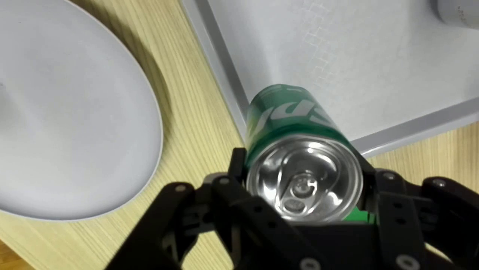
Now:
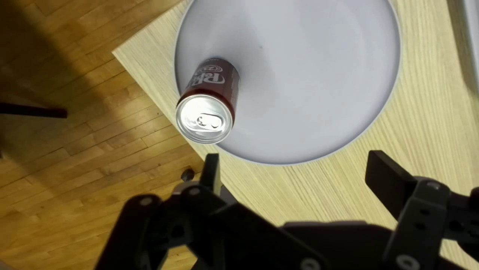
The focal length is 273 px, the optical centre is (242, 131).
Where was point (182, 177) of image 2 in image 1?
hidden
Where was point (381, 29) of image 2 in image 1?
[137, 84]
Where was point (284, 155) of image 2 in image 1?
[58, 208]
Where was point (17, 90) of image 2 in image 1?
out of view
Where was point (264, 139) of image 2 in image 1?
[30, 188]
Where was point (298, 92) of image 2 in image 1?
[61, 139]
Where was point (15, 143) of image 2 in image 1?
out of view
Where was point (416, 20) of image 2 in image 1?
[178, 80]
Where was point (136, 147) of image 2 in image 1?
hidden
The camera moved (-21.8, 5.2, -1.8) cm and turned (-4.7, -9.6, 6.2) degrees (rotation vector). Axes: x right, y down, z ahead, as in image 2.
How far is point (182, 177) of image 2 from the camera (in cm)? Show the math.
In image 1: hidden, so can't triangulate
Depth by eye ≈ 135.6 cm
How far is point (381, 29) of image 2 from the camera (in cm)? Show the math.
In image 1: (137, 84)
Lens distortion: small
Corrected for the turn = (137, 84) rotated by (4.7, 9.6, -6.2) degrees = (180, 72)
Disparity in x = 180 − 381 = -201 px
Pixels from centre = 180 − 242 = -62 px
Depth = (focal length × move right − pixels from centre × move ahead) / disparity = (273 × (-21.8) − (-62) × (-1.8)) / (-201) = (-5951.4 − 111.6) / (-201) = -6063 / (-201) = 30.2 cm
